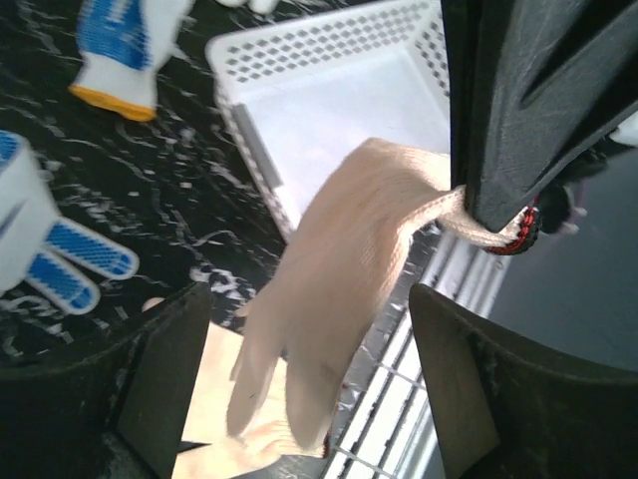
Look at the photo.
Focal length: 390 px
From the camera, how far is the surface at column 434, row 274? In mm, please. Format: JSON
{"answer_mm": 443}
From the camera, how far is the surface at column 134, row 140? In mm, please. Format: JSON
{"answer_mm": 381}
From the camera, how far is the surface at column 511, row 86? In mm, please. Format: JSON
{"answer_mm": 94}
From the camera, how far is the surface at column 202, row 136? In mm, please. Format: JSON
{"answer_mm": 403}
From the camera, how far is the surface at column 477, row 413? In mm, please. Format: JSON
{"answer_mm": 86}
